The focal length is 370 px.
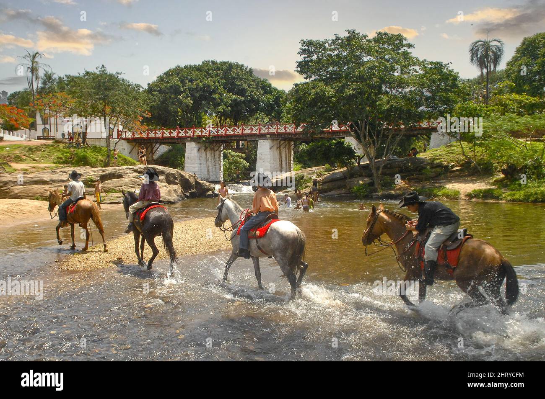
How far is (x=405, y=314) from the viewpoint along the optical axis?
7.27 meters

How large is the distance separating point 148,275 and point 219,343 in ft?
15.7

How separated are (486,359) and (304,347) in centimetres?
269

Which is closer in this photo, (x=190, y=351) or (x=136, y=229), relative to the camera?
(x=190, y=351)

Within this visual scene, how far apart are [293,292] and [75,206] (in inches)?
330

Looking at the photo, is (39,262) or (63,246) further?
(63,246)

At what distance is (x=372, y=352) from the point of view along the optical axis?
229 inches

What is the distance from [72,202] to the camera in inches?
502

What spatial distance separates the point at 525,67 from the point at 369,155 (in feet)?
84.2

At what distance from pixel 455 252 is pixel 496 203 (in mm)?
23428

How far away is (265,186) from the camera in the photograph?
8.84m

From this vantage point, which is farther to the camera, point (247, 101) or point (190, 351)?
point (247, 101)

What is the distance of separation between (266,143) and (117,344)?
3998cm

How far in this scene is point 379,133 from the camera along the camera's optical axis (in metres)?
39.5

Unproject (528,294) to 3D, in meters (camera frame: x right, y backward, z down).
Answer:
(5.60, -8.18, 2.08)

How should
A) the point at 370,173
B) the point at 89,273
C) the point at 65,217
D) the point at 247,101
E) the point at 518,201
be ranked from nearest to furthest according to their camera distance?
the point at 89,273
the point at 65,217
the point at 518,201
the point at 370,173
the point at 247,101

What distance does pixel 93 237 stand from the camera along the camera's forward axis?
15.9m

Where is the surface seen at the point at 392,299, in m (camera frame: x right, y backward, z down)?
(2.60, -8.10, 2.19)

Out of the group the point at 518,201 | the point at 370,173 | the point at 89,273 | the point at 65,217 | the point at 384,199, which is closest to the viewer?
the point at 89,273

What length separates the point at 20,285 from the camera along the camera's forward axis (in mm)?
9031

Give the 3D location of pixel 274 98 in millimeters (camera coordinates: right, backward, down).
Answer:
(398, -64438, -17453)

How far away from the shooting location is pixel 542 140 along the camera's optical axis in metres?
32.9

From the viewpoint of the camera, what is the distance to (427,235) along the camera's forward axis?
279 inches
